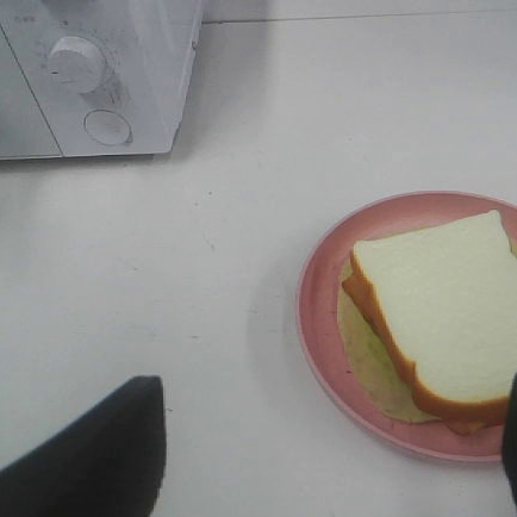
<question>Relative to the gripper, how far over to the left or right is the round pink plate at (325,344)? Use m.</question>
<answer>0.001 metres left</answer>
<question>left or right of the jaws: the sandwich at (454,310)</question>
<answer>right</answer>
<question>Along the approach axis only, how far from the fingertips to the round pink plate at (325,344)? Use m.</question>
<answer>0.253 metres</answer>
